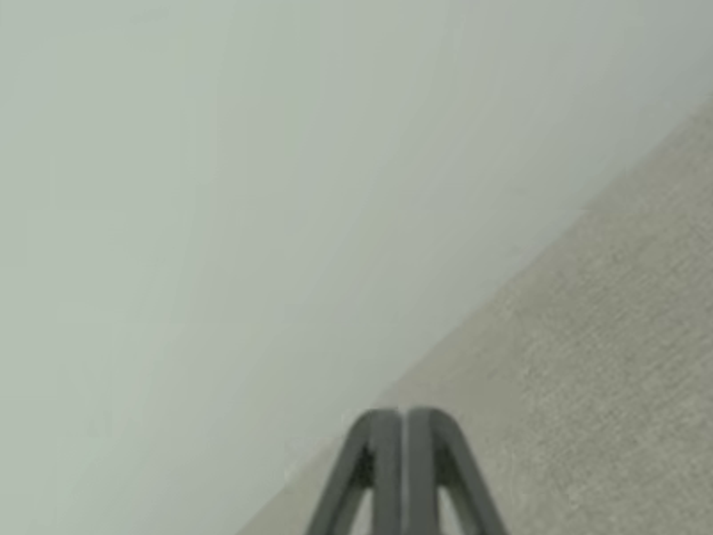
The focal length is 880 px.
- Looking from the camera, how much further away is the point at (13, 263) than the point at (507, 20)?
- 10.2 centimetres.
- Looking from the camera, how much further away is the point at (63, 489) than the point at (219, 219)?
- 12.8 centimetres.
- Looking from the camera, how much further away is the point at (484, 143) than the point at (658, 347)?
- 34.2 centimetres.
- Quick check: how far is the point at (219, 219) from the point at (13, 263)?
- 17.4 centimetres.
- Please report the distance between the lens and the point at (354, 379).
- 73.2 centimetres.
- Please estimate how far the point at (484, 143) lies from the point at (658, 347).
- 36.1 centimetres.
